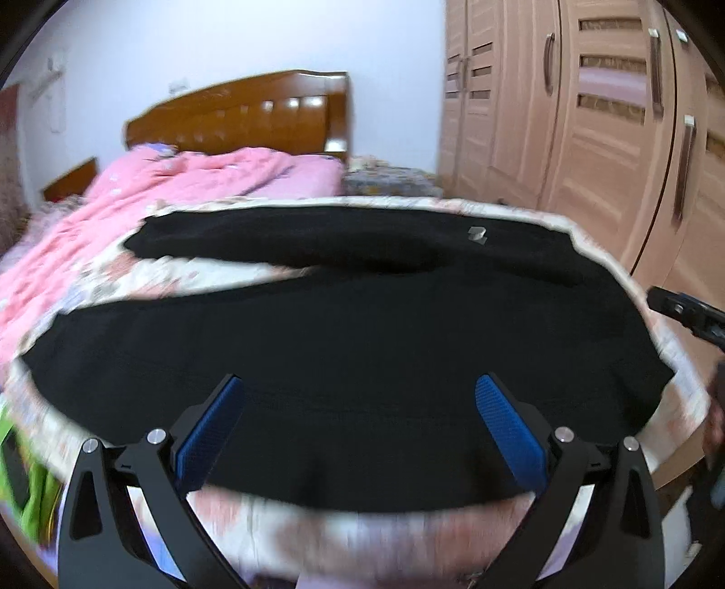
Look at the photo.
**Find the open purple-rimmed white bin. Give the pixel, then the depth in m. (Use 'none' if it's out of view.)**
none

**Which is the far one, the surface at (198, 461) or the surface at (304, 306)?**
surface at (304, 306)

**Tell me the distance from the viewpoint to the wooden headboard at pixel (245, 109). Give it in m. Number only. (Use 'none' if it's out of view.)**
1.34

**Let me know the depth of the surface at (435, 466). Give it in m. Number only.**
0.17

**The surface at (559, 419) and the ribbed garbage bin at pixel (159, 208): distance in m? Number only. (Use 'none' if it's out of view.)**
none

